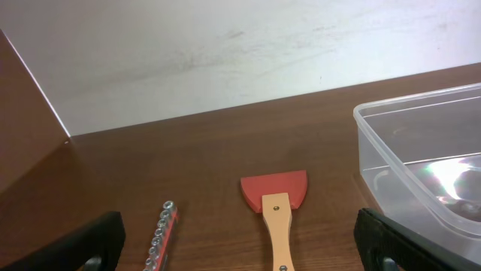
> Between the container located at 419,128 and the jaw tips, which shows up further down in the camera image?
The jaw tips are further down in the camera image.
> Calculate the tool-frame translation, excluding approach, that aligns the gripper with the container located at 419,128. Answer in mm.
To center the container located at 419,128 on the tool axis, the gripper moves 224 millimeters right and 53 millimeters down.
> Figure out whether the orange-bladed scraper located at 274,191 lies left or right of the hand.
Hmm, right.
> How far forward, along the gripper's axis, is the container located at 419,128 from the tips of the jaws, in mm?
207 millimeters more.
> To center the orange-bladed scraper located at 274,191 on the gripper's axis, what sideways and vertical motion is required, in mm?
The gripper should go 45 millimeters right and 140 millimeters down.
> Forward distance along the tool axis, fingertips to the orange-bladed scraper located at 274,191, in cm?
Around 19.3 centimeters to go.
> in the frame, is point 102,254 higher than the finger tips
No.
